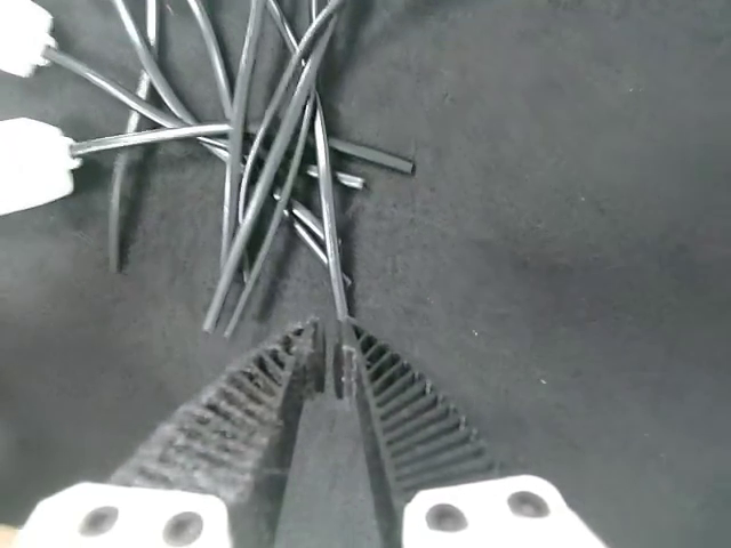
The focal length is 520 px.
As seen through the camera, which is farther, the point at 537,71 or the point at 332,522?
the point at 332,522

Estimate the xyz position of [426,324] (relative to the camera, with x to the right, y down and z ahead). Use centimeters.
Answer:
(2.5, 2.2, 19.5)

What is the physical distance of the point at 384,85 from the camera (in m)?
0.191

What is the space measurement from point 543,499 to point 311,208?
0.143 metres

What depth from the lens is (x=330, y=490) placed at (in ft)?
0.678

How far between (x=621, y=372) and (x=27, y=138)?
23.3 centimetres

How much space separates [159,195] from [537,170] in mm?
145

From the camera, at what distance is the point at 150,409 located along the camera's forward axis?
0.217 m

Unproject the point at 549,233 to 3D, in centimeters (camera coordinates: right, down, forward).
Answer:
(6.8, -1.2, 18.5)

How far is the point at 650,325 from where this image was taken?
0.183 meters

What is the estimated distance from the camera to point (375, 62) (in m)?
0.191

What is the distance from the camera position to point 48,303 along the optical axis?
8.68 inches

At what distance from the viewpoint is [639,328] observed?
18.3 centimetres

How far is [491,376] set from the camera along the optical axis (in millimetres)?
193

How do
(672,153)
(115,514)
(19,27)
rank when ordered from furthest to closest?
(19,27) > (672,153) > (115,514)

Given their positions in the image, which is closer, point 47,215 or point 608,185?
point 608,185

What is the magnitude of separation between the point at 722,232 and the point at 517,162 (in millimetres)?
72

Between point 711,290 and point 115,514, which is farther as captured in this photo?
point 711,290

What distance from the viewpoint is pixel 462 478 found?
83 mm

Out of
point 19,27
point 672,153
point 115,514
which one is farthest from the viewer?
point 19,27

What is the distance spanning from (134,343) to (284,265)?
0.073 m

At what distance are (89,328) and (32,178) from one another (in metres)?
0.064

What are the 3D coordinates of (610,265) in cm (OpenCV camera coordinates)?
(8.8, 0.0, 18.3)
